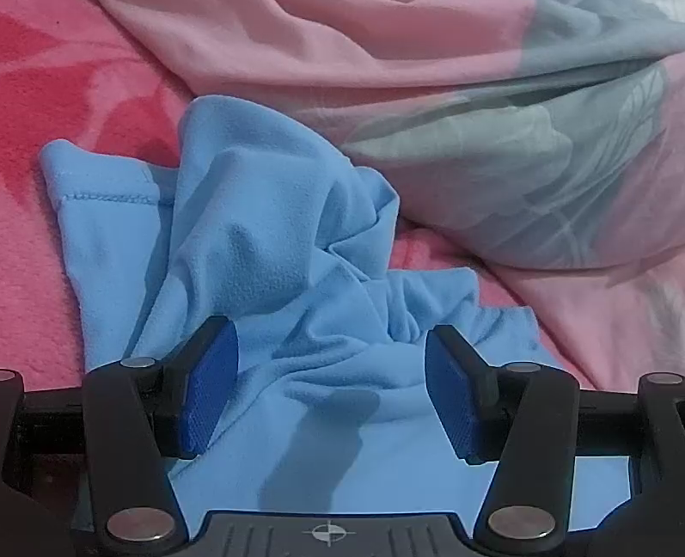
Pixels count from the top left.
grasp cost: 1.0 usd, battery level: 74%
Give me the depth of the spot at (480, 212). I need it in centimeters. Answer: Somewhere near 29.3 cm.
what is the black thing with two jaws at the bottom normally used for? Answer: it's a gripper, used for grabbing and holding things.
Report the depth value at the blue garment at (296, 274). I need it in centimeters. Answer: Somewhere near 17.3 cm.
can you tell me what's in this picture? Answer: a black gripper with blue pads is held over a crumpled light blue piece of fabric on a pink and red blanket, with pink and grey bedding behind it.
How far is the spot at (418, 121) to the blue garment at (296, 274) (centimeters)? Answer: Around 11.0 cm, point to point.
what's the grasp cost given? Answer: the grasp cost is 1.0 usd.
